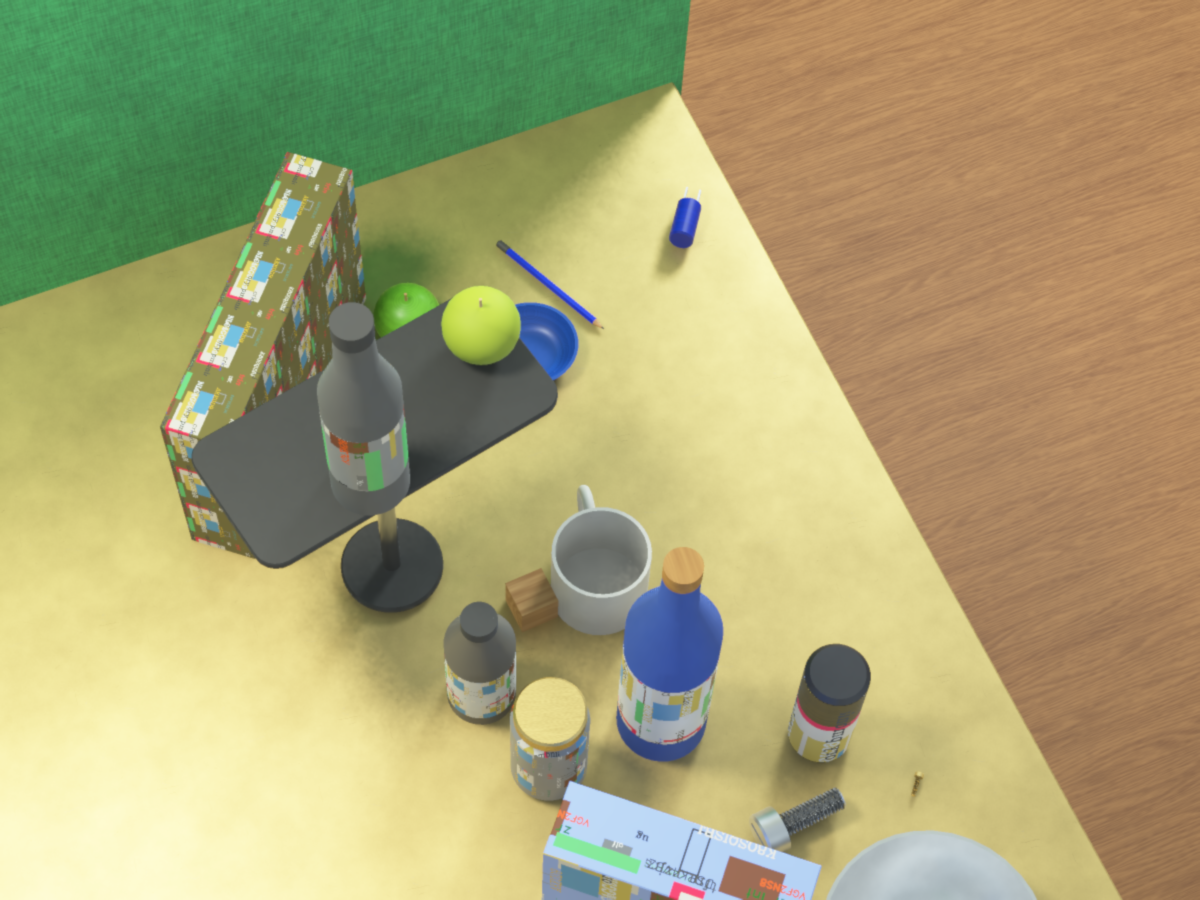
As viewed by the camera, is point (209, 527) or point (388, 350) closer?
point (388, 350)

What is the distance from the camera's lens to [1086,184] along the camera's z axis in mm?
3370

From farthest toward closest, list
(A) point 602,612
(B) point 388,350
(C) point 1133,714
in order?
(C) point 1133,714 > (A) point 602,612 > (B) point 388,350

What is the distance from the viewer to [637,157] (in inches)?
87.73

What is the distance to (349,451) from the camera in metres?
1.665

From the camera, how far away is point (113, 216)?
2.084 m

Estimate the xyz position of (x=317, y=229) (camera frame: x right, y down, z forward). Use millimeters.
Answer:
(-234, -183, 1933)

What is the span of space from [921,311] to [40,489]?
1554 mm

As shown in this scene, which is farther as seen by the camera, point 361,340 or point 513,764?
point 513,764

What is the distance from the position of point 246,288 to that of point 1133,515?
1.589 metres

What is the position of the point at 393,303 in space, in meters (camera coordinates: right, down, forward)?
(-0.184, -0.131, 2.079)

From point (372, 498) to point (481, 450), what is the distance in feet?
0.336

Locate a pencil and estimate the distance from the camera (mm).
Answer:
(548,283), 2150 mm

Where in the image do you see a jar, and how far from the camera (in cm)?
(549, 738), 181.5 cm

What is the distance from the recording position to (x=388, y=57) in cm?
205.4

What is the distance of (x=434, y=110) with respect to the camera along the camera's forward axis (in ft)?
7.052

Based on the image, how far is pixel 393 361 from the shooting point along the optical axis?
5.960 ft

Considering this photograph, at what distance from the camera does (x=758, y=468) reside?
2074mm

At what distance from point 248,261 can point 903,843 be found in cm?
71.1
